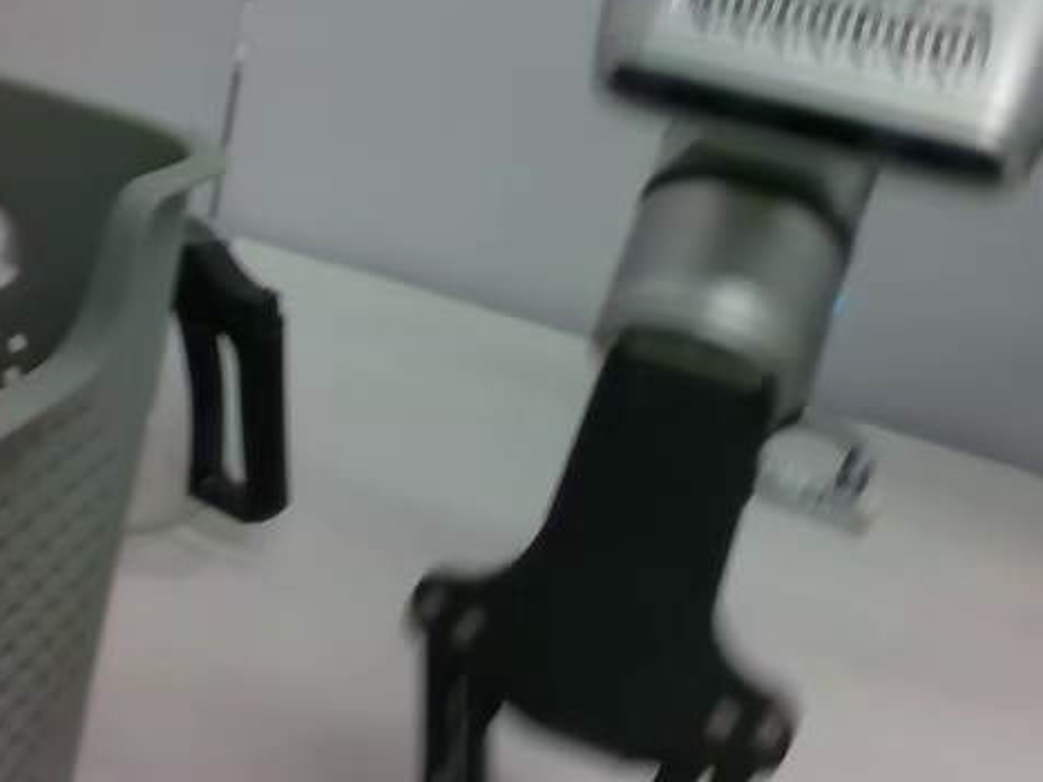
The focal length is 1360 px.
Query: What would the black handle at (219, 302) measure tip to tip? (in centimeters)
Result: 10.6 cm
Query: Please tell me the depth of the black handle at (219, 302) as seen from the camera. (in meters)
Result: 0.508 m
